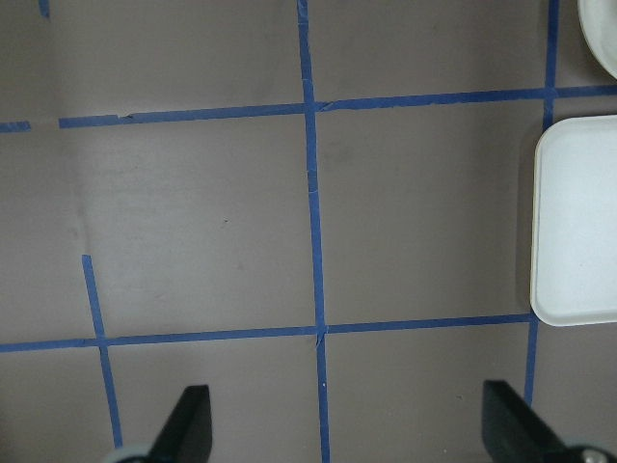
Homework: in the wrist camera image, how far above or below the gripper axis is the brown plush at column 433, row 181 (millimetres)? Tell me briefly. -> I'd need a view that shows the brown plush, and this one doesn't.
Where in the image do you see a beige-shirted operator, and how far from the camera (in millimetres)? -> There isn't a beige-shirted operator in this view.
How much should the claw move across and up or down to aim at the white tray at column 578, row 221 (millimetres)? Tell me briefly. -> Slide 271 millimeters to the right and 33 millimeters up.
